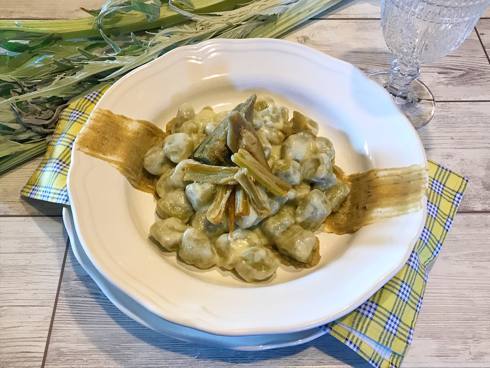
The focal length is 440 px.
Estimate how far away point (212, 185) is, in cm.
27.9
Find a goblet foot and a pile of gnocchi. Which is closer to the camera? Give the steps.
Goblet foot: pixel (410, 100), depth: about 38.1 cm
Pile of gnocchi: pixel (243, 187), depth: about 27.0 cm
Compare the depths: 27.0 < 38.1
Answer: pile of gnocchi
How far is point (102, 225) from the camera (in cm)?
26.5
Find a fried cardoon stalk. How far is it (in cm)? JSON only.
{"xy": [260, 173], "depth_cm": 27.6}
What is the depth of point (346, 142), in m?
0.34
